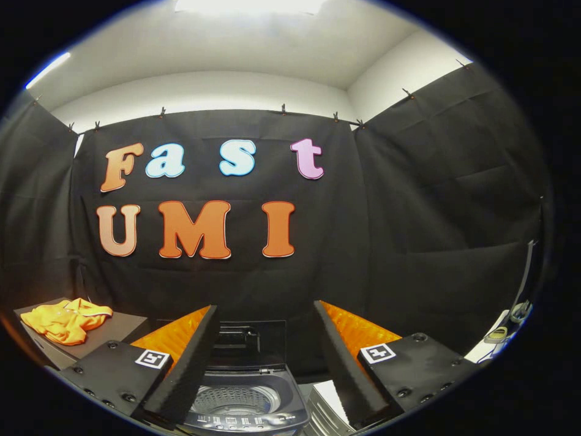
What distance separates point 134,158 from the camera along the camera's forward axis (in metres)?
0.83

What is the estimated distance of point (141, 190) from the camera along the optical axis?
2.717 ft

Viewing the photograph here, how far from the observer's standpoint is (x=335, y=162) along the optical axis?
44.27 inches

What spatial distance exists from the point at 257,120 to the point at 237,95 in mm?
419

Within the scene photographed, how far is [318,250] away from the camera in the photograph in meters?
1.05

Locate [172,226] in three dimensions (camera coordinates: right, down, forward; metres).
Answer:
(-0.587, 0.046, 0.860)

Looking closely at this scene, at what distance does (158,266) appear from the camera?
814mm

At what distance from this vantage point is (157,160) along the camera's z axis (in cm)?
87.8

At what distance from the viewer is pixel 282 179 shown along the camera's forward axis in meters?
1.05

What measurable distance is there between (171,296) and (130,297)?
0.29 m

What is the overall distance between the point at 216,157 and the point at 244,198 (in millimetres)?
319

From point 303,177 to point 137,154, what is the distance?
3.299 ft

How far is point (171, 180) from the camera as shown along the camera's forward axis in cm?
89.1

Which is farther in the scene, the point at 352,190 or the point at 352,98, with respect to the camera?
the point at 352,98

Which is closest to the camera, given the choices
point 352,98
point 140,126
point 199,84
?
point 140,126

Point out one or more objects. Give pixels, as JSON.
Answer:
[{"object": "washing machine", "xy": [247, 405]}, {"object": "dark stand", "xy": [118, 331]}, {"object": "orange garment", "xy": [67, 320]}]

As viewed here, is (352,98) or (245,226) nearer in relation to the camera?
(245,226)

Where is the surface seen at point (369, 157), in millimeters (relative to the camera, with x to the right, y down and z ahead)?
(489, -419, 1077)
